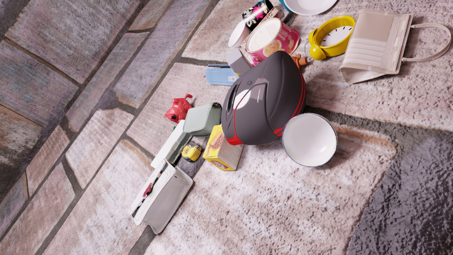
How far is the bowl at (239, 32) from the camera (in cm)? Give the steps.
Opposite edges: (245, 23), (228, 46)
Actual span ≈ 10.6 cm
Apparent span = √((245 − 228)² + (46 − 23)²) = 29 px
Focal length ≈ 320 px
Distance = focal length × actual span / apparent span = 320 × 10.6 / 29 = 117.0 cm
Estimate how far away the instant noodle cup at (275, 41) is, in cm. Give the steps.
Opposite edges: (245, 48), (298, 32)
Actual span ≈ 17.8 cm
Apparent span = √((298 − 245)² + (48 − 32)²) = 55 px
Distance = focal length × actual span / apparent span = 320 × 17.8 / 55 = 103.6 cm
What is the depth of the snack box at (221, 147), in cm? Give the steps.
Opposite edges: (221, 125), (207, 161)
Actual span ≈ 10.7 cm
Apparent span = √((221 − 207)² + (161 − 125)²) = 39 px
Distance = focal length × actual span / apparent span = 320 × 10.7 / 39 = 87.8 cm
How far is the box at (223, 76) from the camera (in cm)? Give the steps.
Opposite edges: (205, 73), (238, 75)
Actual span ≈ 11.9 cm
Apparent span = √((238 − 205)² + (75 − 73)²) = 33 px
Distance = focal length × actual span / apparent span = 320 × 11.9 / 33 = 115.4 cm
